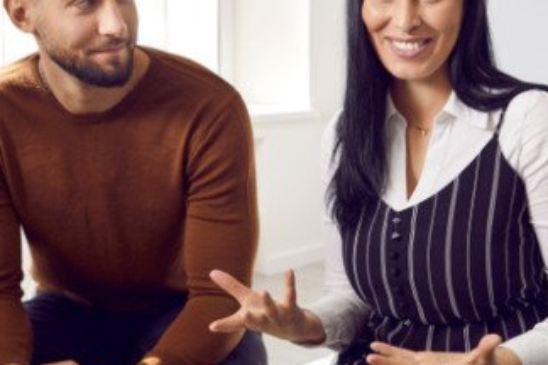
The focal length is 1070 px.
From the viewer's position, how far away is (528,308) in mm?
1580

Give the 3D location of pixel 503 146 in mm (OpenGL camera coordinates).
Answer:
(342, 54, -1585)

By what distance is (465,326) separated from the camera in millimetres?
1576

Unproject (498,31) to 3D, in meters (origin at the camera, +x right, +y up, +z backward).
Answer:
(0.89, 0.60, -4.23)

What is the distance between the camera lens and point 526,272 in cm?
158

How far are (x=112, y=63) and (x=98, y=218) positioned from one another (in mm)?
272

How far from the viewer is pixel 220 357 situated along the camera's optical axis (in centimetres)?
175

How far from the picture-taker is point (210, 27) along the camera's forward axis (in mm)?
4756

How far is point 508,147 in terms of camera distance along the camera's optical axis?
1.58m

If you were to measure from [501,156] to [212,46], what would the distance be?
330cm

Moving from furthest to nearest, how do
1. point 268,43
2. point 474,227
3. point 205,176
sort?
1. point 268,43
2. point 205,176
3. point 474,227

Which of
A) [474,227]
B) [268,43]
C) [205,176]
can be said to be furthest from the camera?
[268,43]

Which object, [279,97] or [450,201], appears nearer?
[450,201]

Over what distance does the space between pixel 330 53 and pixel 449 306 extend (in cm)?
325

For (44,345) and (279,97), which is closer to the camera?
(44,345)

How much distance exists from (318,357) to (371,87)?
1736mm

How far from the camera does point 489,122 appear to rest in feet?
5.28

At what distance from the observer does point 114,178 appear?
1.88 metres

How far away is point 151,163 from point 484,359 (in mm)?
797

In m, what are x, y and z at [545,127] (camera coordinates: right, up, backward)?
(0.40, 0.08, -1.56)

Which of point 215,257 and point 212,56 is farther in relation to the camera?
point 212,56

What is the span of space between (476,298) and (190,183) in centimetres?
57

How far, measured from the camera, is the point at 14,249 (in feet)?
6.15
